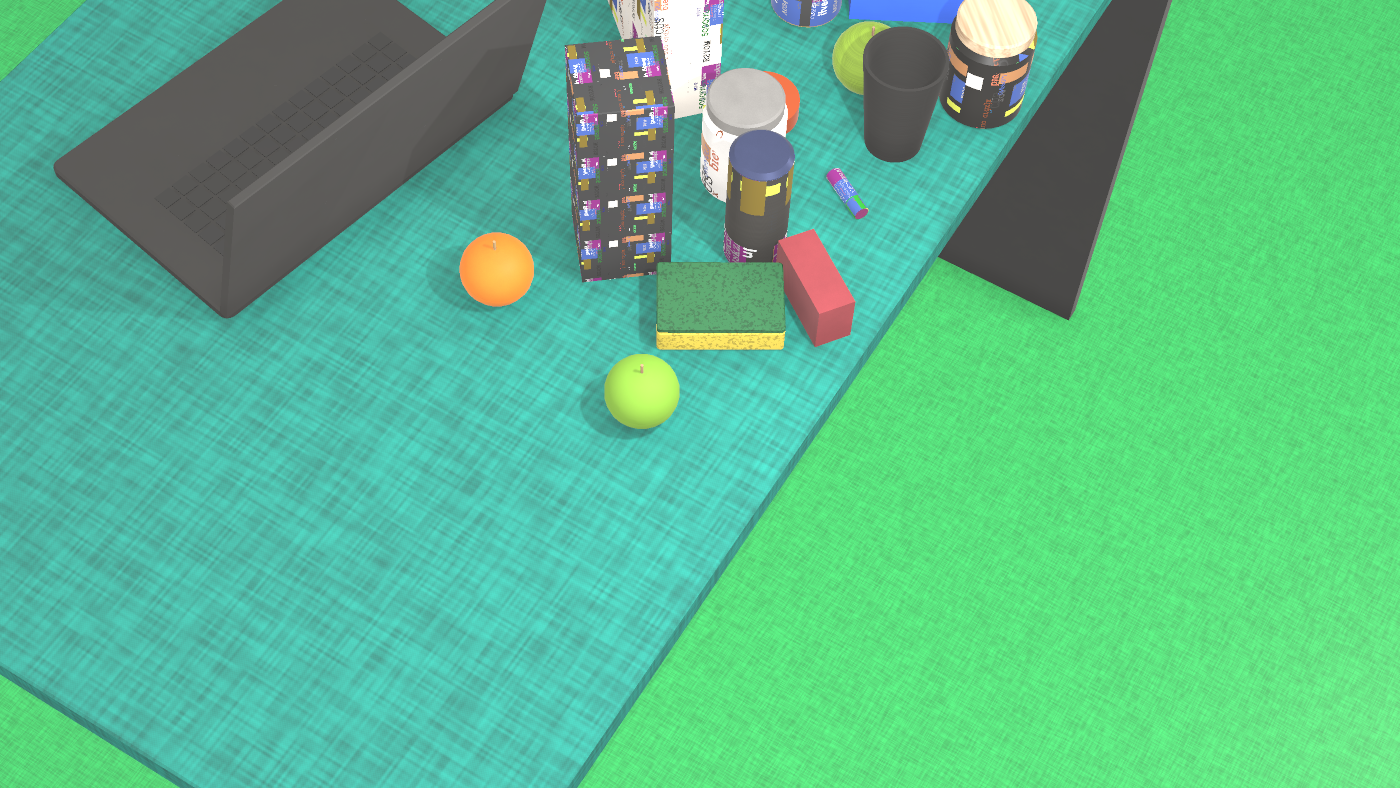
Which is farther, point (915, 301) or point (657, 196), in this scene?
point (915, 301)

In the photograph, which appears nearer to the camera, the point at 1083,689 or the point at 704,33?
the point at 704,33

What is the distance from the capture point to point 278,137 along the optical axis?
1806 mm

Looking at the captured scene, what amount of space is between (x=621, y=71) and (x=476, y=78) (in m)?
0.19

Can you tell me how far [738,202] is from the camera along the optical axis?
1.68 m

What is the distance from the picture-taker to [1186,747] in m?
2.40

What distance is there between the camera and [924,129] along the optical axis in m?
1.80

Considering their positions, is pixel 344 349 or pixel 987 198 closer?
pixel 344 349

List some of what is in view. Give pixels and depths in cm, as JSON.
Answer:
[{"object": "jar", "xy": [989, 61], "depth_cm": 177.2}, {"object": "battery", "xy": [847, 193], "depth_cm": 178.9}]

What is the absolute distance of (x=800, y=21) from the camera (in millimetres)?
1899

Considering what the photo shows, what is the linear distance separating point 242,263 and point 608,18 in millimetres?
463

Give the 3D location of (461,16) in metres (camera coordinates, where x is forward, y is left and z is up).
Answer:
(1.906, 0.220, 0.349)

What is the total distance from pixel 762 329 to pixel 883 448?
94.9cm

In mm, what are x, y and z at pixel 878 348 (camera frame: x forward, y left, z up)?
(2695, -233, 59)

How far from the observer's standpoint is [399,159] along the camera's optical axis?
1736mm

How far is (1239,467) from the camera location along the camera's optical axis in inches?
102.80

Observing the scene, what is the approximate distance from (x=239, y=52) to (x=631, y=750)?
95.1 cm

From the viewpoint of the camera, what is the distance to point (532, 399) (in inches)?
66.25
